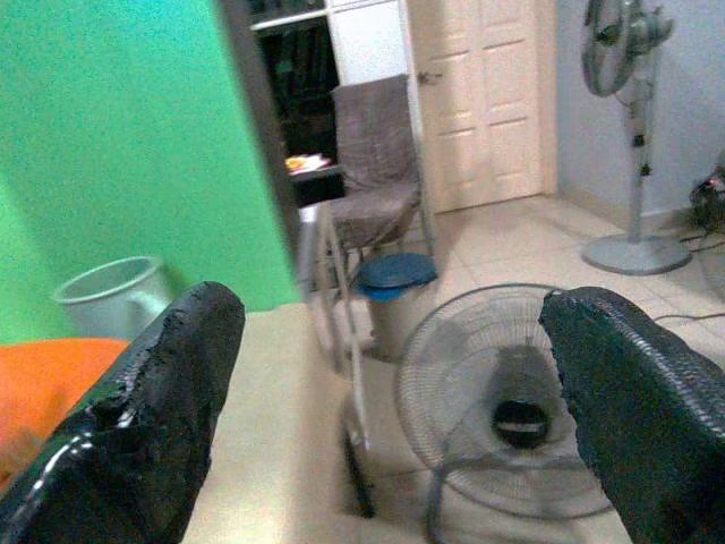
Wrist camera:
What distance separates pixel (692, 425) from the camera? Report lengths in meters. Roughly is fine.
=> 0.06 m
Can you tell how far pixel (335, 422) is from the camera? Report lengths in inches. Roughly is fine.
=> 16 in
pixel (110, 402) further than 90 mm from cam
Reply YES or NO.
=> NO
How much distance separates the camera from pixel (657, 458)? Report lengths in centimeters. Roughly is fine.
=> 7 cm
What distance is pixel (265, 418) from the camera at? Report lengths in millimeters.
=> 341 mm
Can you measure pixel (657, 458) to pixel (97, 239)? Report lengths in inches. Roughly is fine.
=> 19 in
